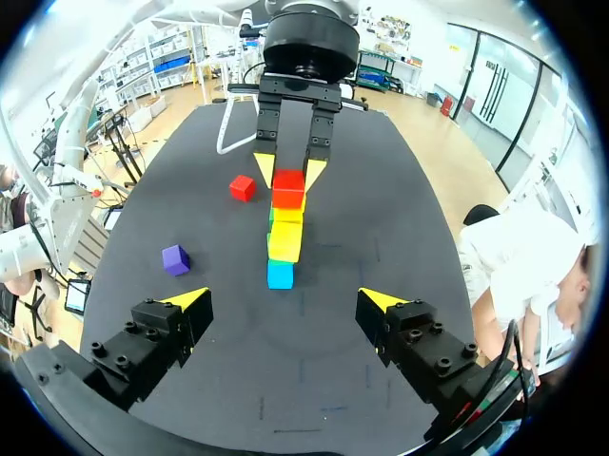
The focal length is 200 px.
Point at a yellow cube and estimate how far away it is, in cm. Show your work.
Location: (286, 233)
Edge pixels: (282, 260), (287, 222)
Span in the image = √((287 − 282)² + (260 − 222)²) = 38 px
Real span ≈ 3.8 cm
Depth = focal length × real span / span in the image = 200 × 3.8 / 38 = 20.0 cm
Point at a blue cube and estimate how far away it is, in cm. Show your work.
Location: (280, 273)
Edge pixels: (267, 274), (293, 274)
Span in the image = 293 − 267 = 26 px
Real span ≈ 3.0 cm
Depth = focal length × real span / span in the image = 200 × 3.0 / 26 = 23.1 cm
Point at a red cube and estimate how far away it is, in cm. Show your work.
Location: (244, 185)
Edge pixels: (231, 182), (253, 193)
Span in the image = √((253 − 231)² + (193 − 182)²) = 25 px
Real span ≈ 4.2 cm
Depth = focal length × real span / span in the image = 200 × 4.2 / 25 = 33.6 cm
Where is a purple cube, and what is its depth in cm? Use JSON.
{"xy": [176, 263], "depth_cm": 23.2}
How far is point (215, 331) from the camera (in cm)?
21.4
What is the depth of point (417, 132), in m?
2.126
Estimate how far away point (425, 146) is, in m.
1.931
